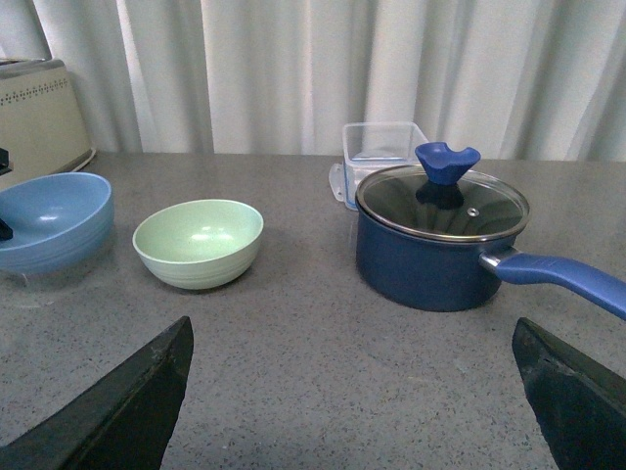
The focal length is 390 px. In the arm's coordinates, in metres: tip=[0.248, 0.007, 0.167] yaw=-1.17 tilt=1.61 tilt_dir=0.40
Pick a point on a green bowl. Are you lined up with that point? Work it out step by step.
Green bowl: pixel (197, 244)
Going straight down, the gripper lands: below the picture
Offset right in the picture ≈ -0.153 m
Offset up in the picture ≈ 0.331 m
Picture right, in the arm's axes = (cos(yaw), sin(yaw)) = (cos(-1.17), sin(-1.17)) = (0.390, -0.921)
Picture up, in the arm's axes = (-sin(yaw), cos(yaw)) = (0.921, 0.390)
Move = offset right × picture right + offset up × picture up = -0.153 × (0.390, -0.921) + 0.331 × (0.921, 0.390) = (0.245, 0.270) m
Goal = tip + move = (0.248, 0.007) + (0.245, 0.270) = (0.493, 0.277) m
Length of the move = √(0.245² + 0.270²) = 0.365 m
Lined up (within 0.02 m)? 0.365 ≥ 0.02, so no
